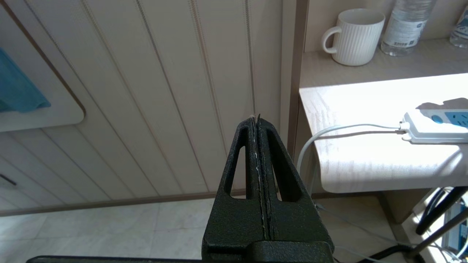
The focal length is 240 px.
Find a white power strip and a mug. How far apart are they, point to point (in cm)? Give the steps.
White power strip: pixel (433, 126), depth: about 36.2 cm
Mug: pixel (364, 17), depth: about 51.1 cm
Offset across the image: about 24.2 cm
Depth offset = 51.1 - 36.2 = 14.9 cm
Distance = sqrt(offset across the image^2 + depth offset^2) = sqrt(24.2^2 + 14.9^2) = 28.4 cm
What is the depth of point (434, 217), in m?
0.807
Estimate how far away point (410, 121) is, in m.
0.378
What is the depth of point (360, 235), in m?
0.949
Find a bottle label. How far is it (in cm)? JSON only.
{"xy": [403, 31], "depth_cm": 49.4}
